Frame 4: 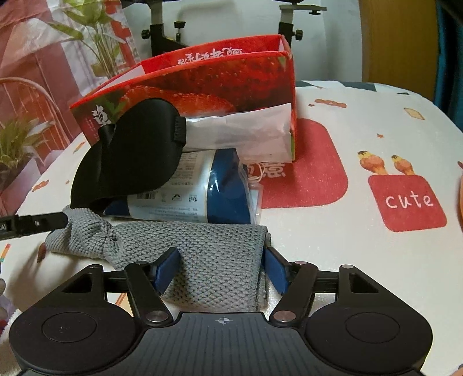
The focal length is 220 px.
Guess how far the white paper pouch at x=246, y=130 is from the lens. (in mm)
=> 186
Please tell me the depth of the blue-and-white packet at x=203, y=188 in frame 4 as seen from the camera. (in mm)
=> 195
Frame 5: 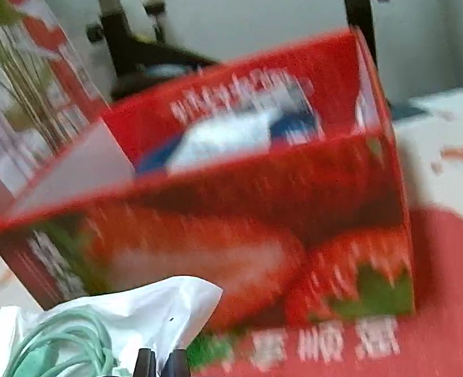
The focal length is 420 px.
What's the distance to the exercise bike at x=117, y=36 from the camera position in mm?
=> 1016
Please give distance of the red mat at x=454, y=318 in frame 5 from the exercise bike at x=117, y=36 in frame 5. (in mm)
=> 1003
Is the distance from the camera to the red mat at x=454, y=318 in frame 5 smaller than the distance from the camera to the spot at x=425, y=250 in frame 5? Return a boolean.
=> True
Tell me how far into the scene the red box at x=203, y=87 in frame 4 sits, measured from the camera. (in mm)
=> 197
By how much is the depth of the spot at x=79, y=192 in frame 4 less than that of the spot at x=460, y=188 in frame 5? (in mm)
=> 90
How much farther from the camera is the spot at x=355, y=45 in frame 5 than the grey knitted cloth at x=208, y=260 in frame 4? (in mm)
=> 243
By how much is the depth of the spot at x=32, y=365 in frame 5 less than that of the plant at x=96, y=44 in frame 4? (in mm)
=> 347
